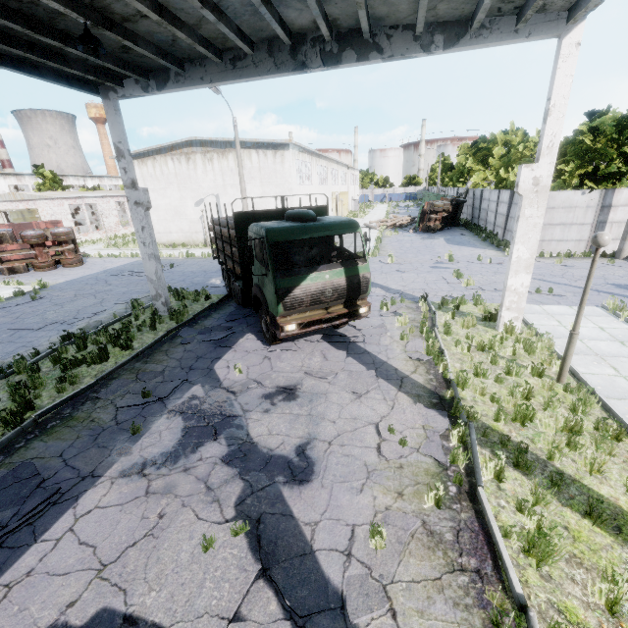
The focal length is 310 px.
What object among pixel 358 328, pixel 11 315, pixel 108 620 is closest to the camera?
pixel 108 620

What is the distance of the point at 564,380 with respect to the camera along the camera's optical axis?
734cm

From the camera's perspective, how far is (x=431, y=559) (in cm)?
407

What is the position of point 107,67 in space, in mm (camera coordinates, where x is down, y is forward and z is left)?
(-7184, 9141, 6013)

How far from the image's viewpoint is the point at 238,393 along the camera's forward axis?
7.64 metres

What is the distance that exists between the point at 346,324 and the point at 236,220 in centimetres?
484

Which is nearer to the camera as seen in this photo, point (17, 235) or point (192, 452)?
point (192, 452)

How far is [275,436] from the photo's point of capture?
20.5 ft

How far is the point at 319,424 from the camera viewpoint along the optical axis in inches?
256

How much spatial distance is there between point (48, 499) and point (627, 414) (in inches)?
426

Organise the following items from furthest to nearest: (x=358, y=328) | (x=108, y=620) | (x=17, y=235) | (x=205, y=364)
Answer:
(x=17, y=235)
(x=358, y=328)
(x=205, y=364)
(x=108, y=620)

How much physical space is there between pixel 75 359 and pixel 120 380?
232 centimetres

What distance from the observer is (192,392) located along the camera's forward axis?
7.80 metres

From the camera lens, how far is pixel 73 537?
457 centimetres

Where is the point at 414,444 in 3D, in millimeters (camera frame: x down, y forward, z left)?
(2451, 5875, -1882)

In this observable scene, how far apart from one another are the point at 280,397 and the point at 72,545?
4.17m

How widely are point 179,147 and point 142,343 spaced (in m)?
23.2

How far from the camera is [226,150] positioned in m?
26.1

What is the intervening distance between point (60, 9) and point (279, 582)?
34.1 ft

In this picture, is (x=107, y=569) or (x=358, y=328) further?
(x=358, y=328)

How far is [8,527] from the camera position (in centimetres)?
474

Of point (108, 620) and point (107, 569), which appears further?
point (107, 569)

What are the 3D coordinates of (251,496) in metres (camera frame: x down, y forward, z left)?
(2.93, 5.05, 1.00)
